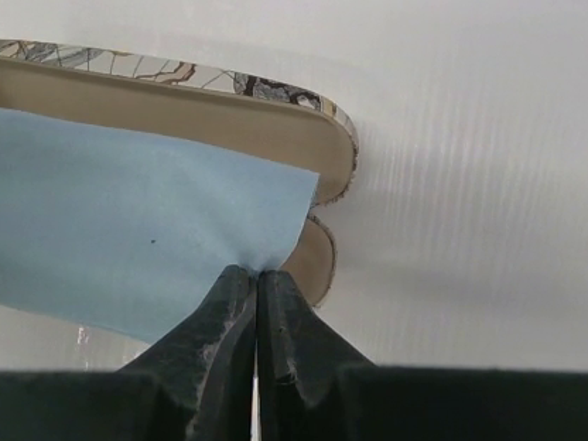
**How far does the camera sit from the spot at (23, 181)?**
16.0 centimeters

**Estimate the camera's range to the spot at (499, 205).**
23.4 centimeters

**Which is closer to where the photo was taken from, the spot at (57, 178) or the spot at (485, 434)?**
the spot at (485, 434)

**I'd like the distance from the camera to the spot at (20, 345).**
25.7 centimeters

